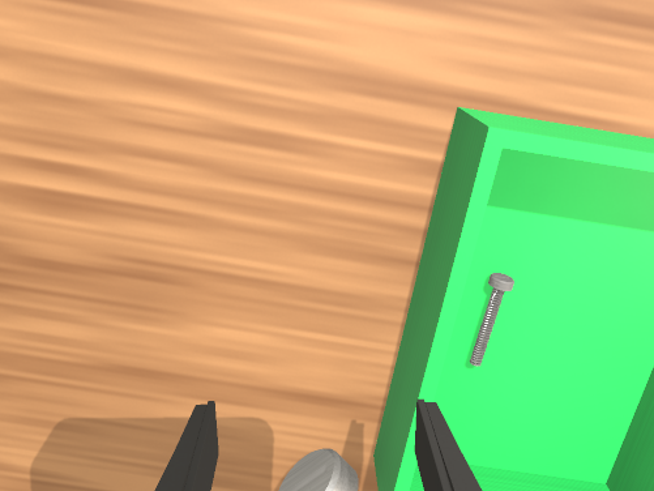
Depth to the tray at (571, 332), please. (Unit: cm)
I'd estimate 20.5 centimetres.
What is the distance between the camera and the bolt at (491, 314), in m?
0.196 metres.
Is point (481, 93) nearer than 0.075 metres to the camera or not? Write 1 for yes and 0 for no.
0
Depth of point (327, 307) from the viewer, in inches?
Approximately 8.0 inches.
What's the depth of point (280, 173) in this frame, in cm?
Its depth is about 18.6 centimetres.
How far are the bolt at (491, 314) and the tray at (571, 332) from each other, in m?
Roughly 0.031 metres.
